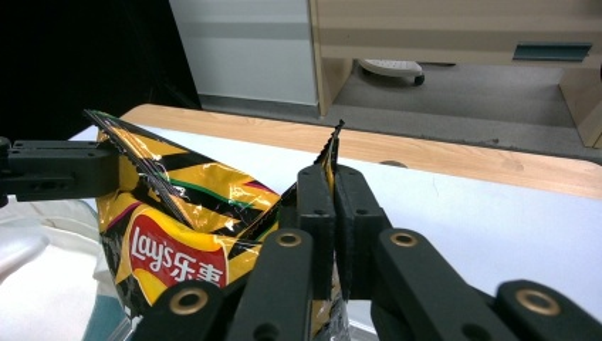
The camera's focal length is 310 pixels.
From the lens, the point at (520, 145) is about 129.1 cm away.
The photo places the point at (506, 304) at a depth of 5.2 cm.
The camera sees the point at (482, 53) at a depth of 118.4 cm.
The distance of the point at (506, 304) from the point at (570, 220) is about 34.3 cm.
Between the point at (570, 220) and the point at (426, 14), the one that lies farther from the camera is the point at (426, 14).
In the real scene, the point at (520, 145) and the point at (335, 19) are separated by 94.8 cm, point to point.
